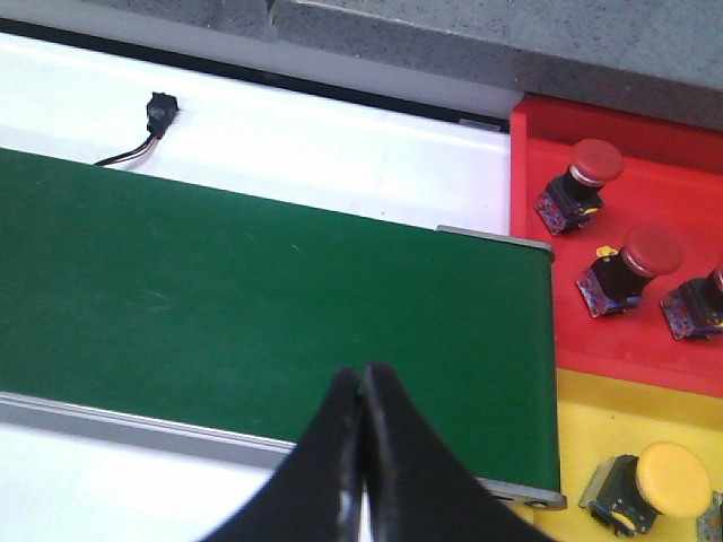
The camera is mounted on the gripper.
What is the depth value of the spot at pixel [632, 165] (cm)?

roughly 50.1 cm

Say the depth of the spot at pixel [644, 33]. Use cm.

roughly 45.4 cm

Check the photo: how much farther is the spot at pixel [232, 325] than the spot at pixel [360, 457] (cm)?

roughly 22.6 cm

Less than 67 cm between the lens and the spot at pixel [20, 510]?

yes

